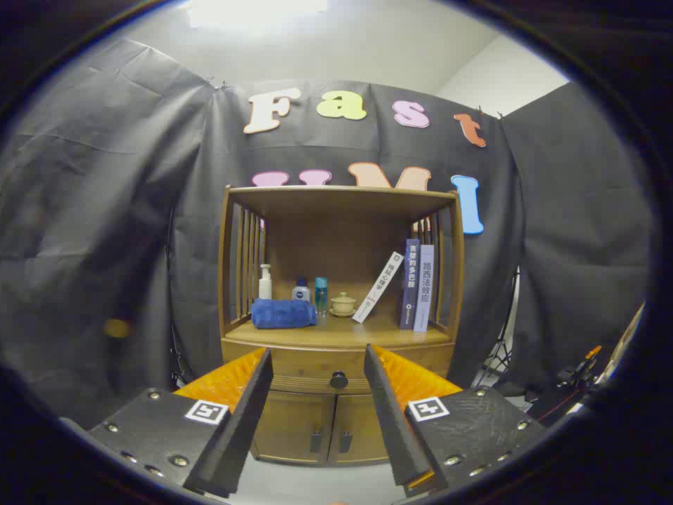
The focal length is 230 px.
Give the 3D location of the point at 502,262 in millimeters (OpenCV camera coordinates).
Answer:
(814, 45, 905)

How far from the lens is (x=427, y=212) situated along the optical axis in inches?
25.66

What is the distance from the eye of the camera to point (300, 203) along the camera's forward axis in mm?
597

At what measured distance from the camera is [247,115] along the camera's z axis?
869 millimetres

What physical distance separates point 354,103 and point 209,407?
1.285 m

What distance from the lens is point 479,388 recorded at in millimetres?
69

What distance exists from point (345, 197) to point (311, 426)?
0.684 meters

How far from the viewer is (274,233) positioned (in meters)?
0.812

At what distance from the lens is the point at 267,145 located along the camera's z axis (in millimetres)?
880

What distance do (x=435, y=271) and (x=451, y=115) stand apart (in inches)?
42.96

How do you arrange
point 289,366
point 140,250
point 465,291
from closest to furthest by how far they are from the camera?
point 289,366
point 140,250
point 465,291

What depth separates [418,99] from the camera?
94.6cm

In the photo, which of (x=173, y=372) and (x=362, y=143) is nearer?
(x=173, y=372)

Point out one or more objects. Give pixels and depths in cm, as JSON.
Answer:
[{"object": "small lidded cup", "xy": [344, 304], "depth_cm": 69.4}, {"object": "small dark round knob", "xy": [338, 381], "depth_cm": 37.8}, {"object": "folded blue towel", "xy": [282, 313], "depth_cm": 54.8}, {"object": "countertop", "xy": [351, 336], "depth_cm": 51.3}, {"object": "white pump bottle", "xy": [266, 282], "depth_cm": 70.9}]

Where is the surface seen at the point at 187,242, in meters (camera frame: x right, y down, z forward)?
(-0.566, -0.051, 0.746)

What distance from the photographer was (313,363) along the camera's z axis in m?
0.428

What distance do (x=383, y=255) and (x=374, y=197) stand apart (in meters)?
0.328

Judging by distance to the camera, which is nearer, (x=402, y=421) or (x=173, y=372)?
(x=402, y=421)
